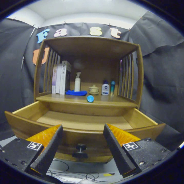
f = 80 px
1. Say the depth of point <97, 83>. [meters] Roughly is fine.
Approx. 0.69 m
2. the depth at the small lidded jar seen at <93, 89> (meters)? Roughly is fine.
Approx. 0.62 m
3. i need the depth for the white pump bottle seen at <77, 82>
[meters] Roughly is fine.
Approx. 0.65 m
4. depth of point <136, 48>
[meters] Roughly is fine.
Approx. 0.37 m
5. Let me know how far beyond point <71, 40> the teal bottle seen at <112, 87> sits along the viewing direction. [meters] Roughly is fine.
Approx. 0.33 m
6. Which is farther from the spot the photo was taken from, point <102, 111> or point <22, 101>?
Point <22, 101>
7. Can you tell me whether point <93, 96> or point <111, 37> is closer to the camera?
Point <93, 96>
